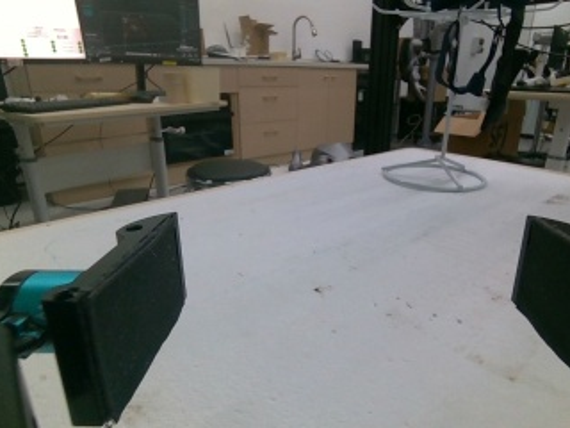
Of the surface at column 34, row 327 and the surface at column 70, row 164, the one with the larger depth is the surface at column 70, row 164.
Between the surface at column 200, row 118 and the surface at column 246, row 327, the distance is 279cm.
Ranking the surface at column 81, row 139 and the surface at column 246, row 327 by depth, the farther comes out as the surface at column 81, row 139.
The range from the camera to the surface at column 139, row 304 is 8cm.
